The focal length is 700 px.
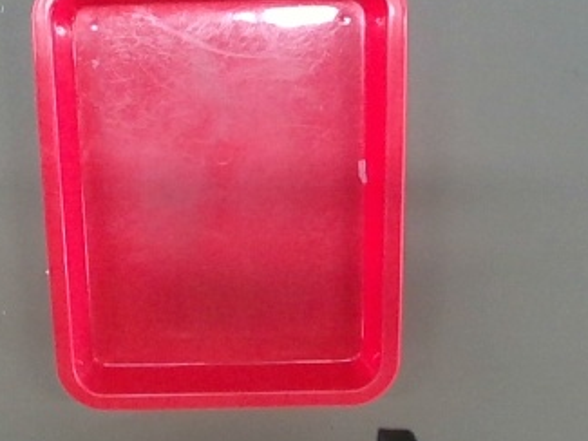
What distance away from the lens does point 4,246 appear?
1.765ft

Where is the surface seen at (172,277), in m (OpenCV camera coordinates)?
(-0.097, 0.045, 0.554)

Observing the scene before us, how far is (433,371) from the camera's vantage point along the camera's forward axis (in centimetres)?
59.2

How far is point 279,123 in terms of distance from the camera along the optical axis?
534 mm

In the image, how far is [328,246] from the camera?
559 millimetres

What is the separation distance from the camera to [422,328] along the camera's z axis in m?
0.582

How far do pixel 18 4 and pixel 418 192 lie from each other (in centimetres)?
33.7

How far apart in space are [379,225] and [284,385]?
14.6cm

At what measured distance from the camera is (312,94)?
0.531m

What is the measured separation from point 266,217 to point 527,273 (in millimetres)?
213

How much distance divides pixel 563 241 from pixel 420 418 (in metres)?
0.185

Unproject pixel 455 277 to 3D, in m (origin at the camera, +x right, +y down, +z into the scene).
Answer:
(0.127, 0.045, 0.575)

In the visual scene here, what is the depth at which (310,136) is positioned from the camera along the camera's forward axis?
538 mm

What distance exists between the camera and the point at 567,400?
23.90 inches

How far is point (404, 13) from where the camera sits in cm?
50.0

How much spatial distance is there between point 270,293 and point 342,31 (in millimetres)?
211

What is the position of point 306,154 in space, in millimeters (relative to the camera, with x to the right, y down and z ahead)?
(9, -51, 541)

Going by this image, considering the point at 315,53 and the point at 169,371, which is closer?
the point at 315,53

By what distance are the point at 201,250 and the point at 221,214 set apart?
0.109 feet

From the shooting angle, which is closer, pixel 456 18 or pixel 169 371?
pixel 456 18
